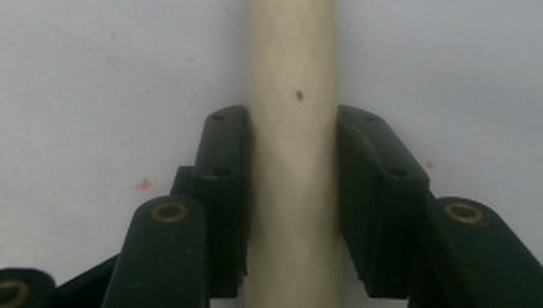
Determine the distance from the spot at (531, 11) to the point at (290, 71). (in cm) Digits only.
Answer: 9.0
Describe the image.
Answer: A pale, cream-colored rod stands upright in the frame between two dark gripper fingers, against a whitish surface with a few small reddish marks.
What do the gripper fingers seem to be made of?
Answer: Dark plastic, it seems
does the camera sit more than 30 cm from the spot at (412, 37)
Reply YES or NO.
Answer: NO
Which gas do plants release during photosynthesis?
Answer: Oxygen
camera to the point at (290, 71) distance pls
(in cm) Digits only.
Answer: 9.2
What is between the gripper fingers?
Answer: A pale, cream-colored rod is between the two gripper fingers.
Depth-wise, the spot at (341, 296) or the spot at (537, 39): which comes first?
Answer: spot at (341, 296)
